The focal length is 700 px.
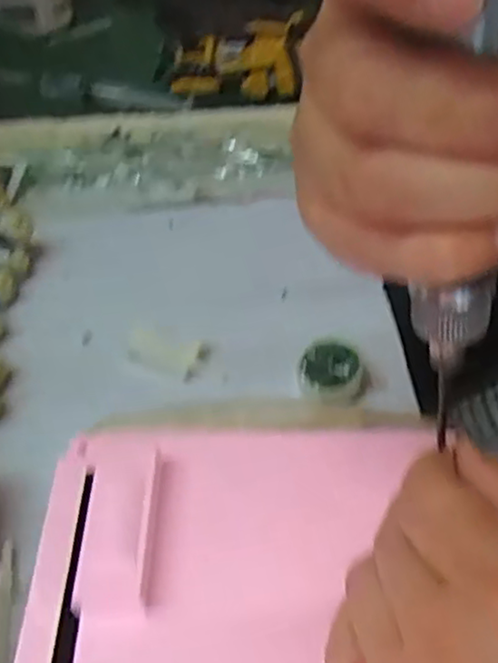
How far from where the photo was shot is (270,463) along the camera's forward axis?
27.4 centimetres

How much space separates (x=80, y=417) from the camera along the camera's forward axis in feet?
1.15

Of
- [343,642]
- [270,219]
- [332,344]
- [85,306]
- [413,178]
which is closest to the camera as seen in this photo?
[413,178]

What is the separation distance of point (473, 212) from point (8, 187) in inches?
14.58

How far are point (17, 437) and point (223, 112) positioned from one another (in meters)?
0.27

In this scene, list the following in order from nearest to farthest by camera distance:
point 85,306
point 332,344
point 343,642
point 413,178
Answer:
1. point 413,178
2. point 343,642
3. point 332,344
4. point 85,306

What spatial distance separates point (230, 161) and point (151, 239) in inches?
2.99

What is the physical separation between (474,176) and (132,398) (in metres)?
0.25

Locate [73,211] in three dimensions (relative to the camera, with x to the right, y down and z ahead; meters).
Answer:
(-0.112, -0.077, 0.452)

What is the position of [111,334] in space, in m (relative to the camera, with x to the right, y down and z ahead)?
(-0.074, 0.001, 0.381)

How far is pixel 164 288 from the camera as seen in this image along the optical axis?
404 mm

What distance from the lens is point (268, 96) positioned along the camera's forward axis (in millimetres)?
523

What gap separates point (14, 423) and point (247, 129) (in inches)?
9.81

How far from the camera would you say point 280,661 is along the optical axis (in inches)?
8.91

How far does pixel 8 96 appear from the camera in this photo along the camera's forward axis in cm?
54.1

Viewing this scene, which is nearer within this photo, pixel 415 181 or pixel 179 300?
pixel 415 181

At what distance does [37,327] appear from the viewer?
0.39 m

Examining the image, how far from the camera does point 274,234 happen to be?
0.43 m

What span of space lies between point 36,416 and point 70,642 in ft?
0.48

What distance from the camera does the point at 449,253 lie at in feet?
0.52

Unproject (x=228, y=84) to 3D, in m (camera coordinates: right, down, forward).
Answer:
(-0.015, -0.186, 0.525)

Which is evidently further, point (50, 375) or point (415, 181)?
point (50, 375)

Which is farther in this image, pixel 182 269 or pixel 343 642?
pixel 182 269
